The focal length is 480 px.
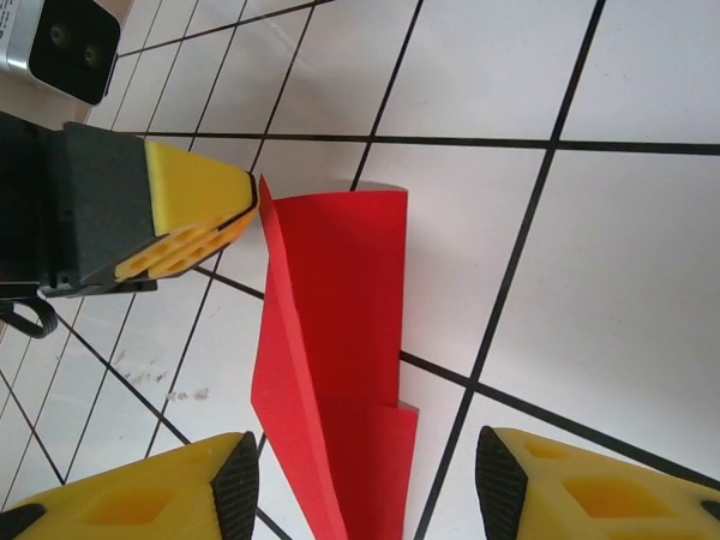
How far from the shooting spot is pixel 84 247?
169 millimetres

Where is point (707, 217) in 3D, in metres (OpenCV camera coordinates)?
(0.110, -0.016, 0.149)

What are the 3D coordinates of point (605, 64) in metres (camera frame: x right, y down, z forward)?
(0.095, -0.080, 0.185)

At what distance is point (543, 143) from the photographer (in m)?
0.192

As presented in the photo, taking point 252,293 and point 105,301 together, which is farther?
point 105,301

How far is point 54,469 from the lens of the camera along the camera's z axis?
0.387 m

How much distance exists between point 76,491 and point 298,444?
0.168 m

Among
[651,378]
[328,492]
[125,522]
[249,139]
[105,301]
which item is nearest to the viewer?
[125,522]

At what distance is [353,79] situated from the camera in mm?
279

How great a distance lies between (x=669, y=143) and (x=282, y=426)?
20.3cm

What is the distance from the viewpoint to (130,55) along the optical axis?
55.3 centimetres

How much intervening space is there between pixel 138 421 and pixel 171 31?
1.278 feet

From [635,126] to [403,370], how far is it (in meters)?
0.128

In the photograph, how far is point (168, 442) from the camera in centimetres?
29.6

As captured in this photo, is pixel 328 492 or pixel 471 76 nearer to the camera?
pixel 328 492

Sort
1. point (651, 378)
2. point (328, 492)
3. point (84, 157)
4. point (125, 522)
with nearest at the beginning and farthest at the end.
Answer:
point (125, 522) < point (651, 378) < point (84, 157) < point (328, 492)

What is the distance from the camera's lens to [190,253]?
20.8 cm

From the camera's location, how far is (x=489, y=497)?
0.086m

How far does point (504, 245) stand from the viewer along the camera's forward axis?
0.190m

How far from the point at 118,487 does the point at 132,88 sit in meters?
0.546

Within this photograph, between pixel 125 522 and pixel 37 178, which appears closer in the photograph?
pixel 125 522

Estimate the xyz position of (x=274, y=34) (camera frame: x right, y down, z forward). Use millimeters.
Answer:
(-64, -175, 353)

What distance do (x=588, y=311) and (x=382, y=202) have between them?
0.108m
